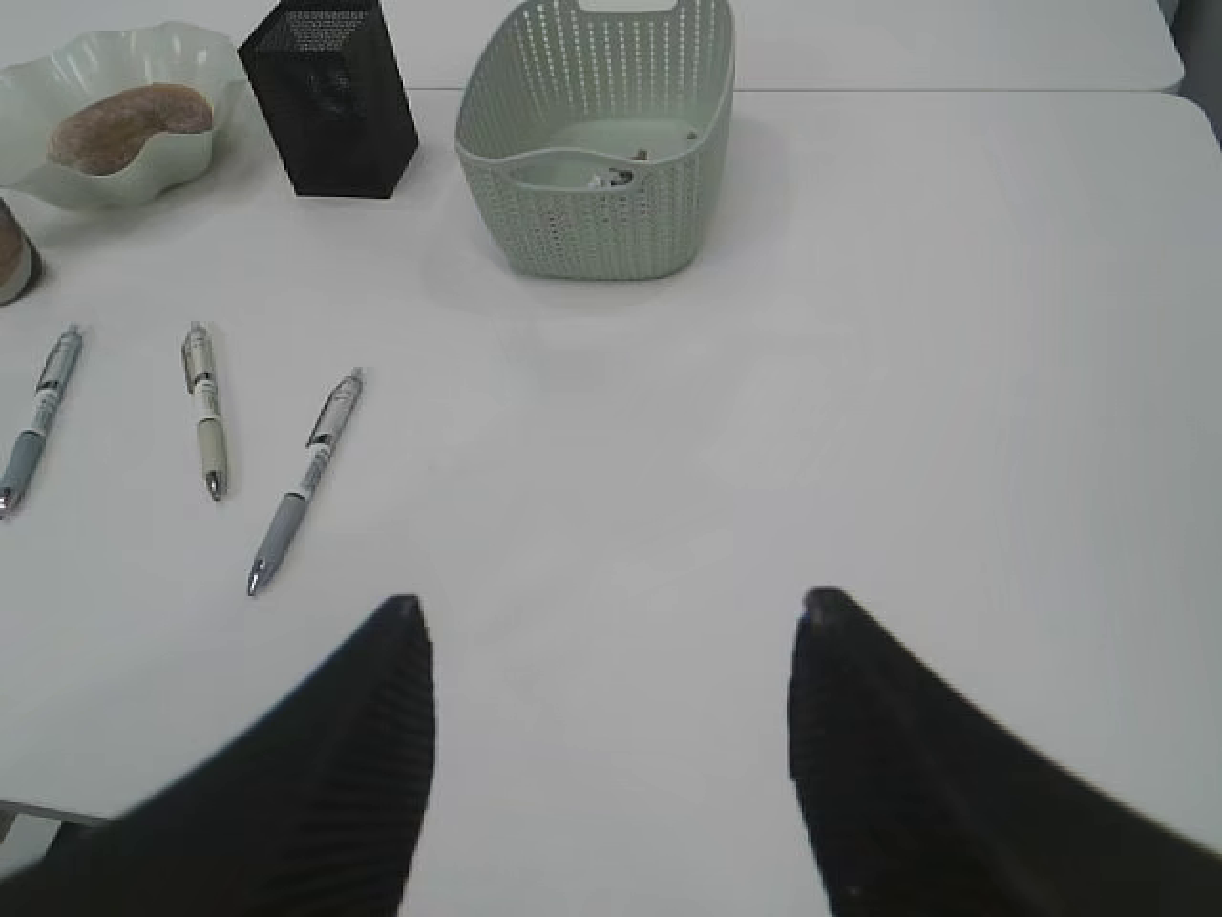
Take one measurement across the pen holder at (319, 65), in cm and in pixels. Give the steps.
Actual size ≈ 9.4 cm
Opposite edges: (266, 119), (400, 80)
Size in pixels = √((400 - 266)² + (119 - 80)²) = 140 px
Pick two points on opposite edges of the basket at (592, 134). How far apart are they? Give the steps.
Actual size ≈ 15.6 cm
Opposite edges: (457, 139), (726, 139)
Size in pixels = 726 - 457 = 269 px
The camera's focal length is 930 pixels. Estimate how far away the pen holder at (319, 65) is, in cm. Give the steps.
Depth = focal length × actual size / size in pixels = 930 × 9.4 / 140 = 62.4 cm
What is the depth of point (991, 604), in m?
0.408
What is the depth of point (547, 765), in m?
0.382
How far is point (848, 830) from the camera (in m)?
0.098
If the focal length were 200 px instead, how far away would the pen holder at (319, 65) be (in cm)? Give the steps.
Depth = focal length × actual size / size in pixels = 200 × 9.4 / 140 = 13.4 cm
